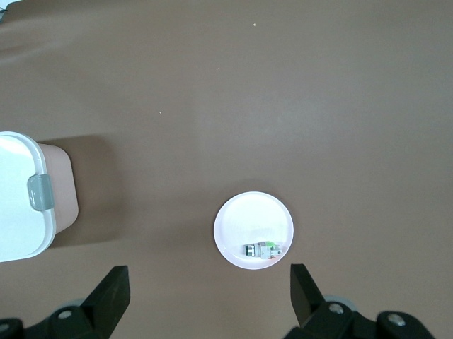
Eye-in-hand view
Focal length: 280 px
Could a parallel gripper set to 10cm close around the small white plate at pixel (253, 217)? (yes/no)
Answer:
no
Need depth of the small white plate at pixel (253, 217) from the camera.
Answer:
Roughly 25in from the viewpoint.
